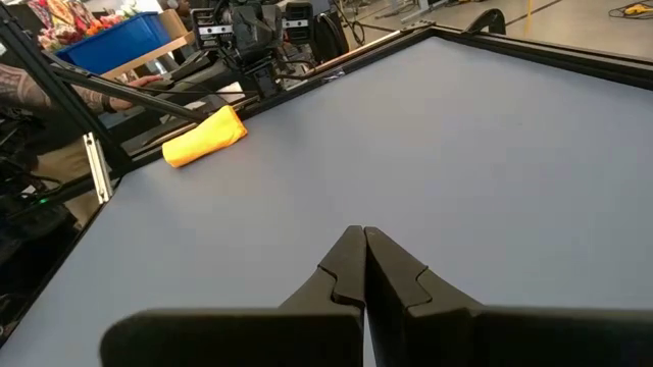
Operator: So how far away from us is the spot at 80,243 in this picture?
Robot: approx. 52.4 centimetres
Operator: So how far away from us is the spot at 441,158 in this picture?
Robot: approx. 33.7 centimetres
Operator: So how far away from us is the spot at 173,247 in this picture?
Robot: approx. 39.8 centimetres
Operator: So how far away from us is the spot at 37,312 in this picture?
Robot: approx. 39.6 centimetres
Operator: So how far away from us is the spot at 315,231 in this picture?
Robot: approx. 32.1 centimetres
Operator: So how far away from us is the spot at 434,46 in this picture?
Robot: approx. 64.8 centimetres
